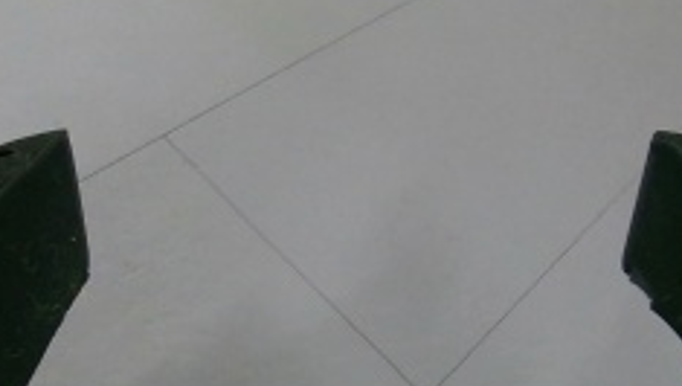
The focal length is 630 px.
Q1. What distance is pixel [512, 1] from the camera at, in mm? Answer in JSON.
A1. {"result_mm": 225}

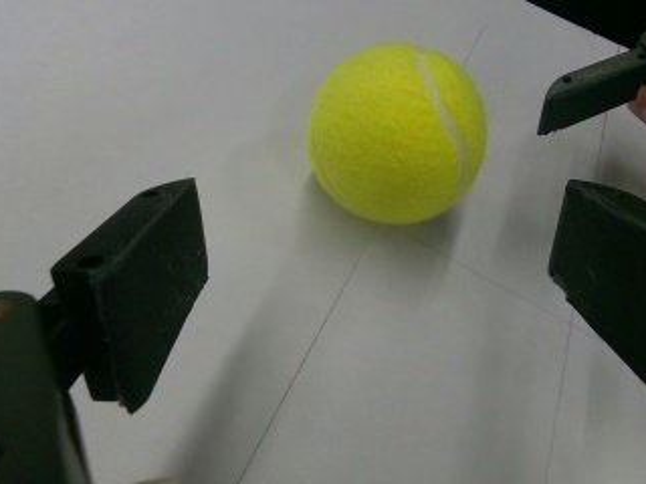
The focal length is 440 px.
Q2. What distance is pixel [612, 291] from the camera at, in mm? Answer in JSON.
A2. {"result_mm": 73}

